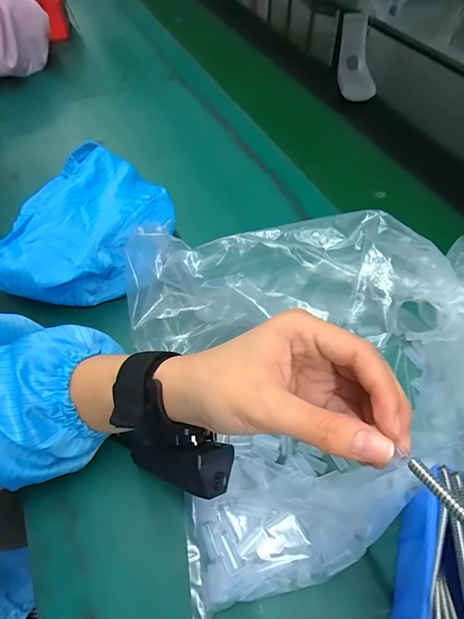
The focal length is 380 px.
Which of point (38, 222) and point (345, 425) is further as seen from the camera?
point (38, 222)

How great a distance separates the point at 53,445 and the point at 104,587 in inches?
4.02

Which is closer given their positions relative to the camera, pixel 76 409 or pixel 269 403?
pixel 269 403

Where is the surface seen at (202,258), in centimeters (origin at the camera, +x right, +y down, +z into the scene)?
(-2.3, -3.9, 30.0)

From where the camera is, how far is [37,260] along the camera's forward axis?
0.361 meters

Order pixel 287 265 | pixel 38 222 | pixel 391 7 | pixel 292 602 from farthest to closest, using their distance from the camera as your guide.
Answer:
1. pixel 391 7
2. pixel 38 222
3. pixel 287 265
4. pixel 292 602

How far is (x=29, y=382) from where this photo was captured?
236 mm

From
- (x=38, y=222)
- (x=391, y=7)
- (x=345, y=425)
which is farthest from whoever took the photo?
(x=391, y=7)

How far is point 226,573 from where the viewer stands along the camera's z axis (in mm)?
231

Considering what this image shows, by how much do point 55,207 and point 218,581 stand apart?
353mm

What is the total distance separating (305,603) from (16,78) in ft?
2.869

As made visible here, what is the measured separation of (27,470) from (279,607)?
184 millimetres

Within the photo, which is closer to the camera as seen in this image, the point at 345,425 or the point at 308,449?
the point at 345,425

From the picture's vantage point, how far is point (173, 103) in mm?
758

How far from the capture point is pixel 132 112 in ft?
2.394

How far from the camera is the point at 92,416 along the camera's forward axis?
24.5cm

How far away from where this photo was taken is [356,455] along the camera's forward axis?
165mm

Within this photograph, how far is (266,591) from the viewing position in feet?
0.758

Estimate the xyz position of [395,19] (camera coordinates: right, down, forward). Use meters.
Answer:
(0.731, -1.298, 1.817)

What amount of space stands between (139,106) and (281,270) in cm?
56.5

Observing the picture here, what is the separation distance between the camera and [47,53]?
0.750 m

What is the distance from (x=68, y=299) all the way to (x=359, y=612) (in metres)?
0.344

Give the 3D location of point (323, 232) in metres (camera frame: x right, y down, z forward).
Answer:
(0.069, -0.058, 0.297)
